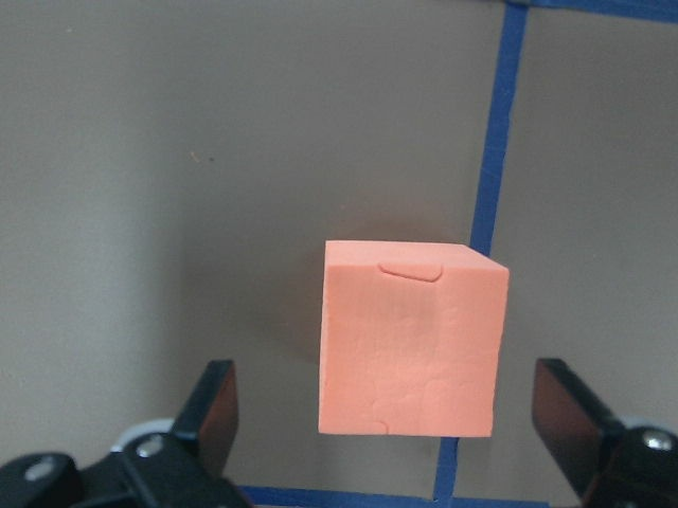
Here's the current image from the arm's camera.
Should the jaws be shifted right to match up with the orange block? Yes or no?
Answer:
Yes.
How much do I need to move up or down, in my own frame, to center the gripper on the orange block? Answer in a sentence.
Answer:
In the wrist view, the vertical jog that puts the tool tip in line with the orange block is 0.017 m up.
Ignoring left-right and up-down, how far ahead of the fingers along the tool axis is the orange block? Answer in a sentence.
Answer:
Counting only the direction the gripper points, the orange block is ahead of the jaw tips by 0.010 m.
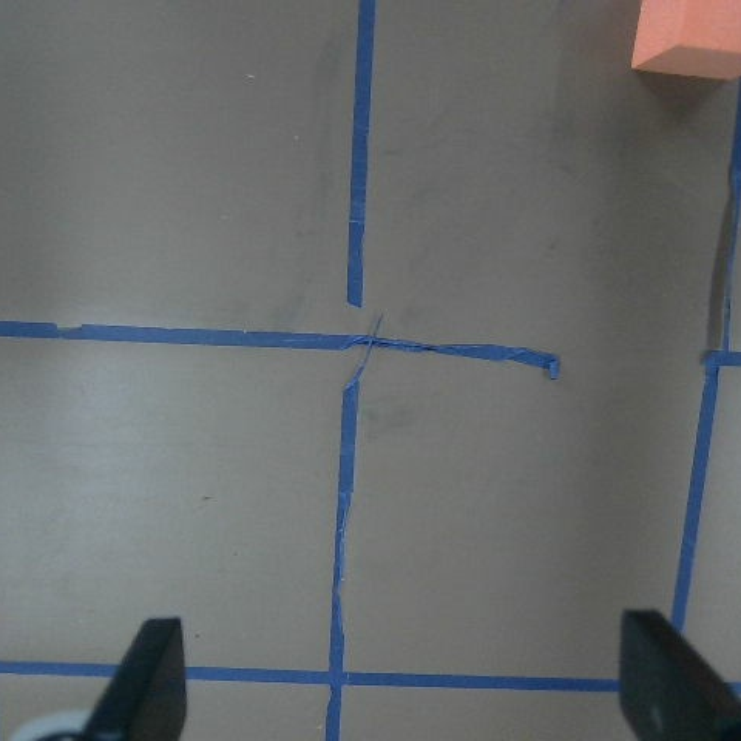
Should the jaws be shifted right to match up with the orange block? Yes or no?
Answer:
Yes.
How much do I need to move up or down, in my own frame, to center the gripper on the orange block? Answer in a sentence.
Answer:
In the wrist view, the vertical jog that puts the tool tip in line with the orange block is 0.211 m up.
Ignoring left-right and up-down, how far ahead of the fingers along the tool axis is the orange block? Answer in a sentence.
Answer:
Counting only the direction the gripper points, the orange block is ahead of the jaw tips by 0.242 m.
